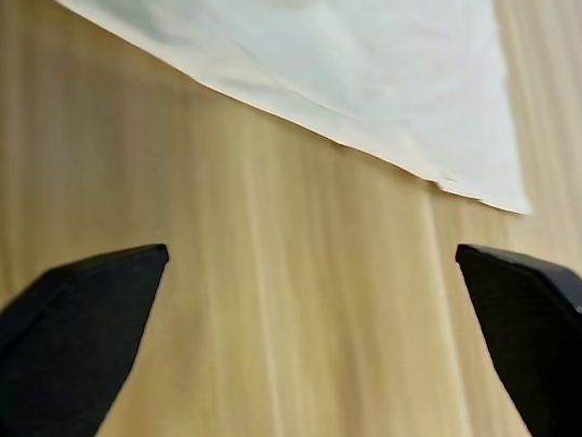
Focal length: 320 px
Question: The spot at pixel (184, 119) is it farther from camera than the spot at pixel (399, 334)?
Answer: No

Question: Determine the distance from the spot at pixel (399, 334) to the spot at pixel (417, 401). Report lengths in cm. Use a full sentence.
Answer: The straight-line distance between the spot at pixel (399, 334) and the spot at pixel (417, 401) is 4.9 centimetres.

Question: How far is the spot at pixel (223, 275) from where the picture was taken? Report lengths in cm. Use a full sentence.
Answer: The picture puts the spot at pixel (223, 275) at a depth of 17.2 centimetres.

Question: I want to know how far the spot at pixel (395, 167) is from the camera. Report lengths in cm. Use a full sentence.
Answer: The camera depth at the spot at pixel (395, 167) is 25.8 centimetres.

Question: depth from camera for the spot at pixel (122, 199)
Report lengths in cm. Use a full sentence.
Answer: In this image, the depth of the spot at pixel (122, 199) is roughly 15.1 centimetres.

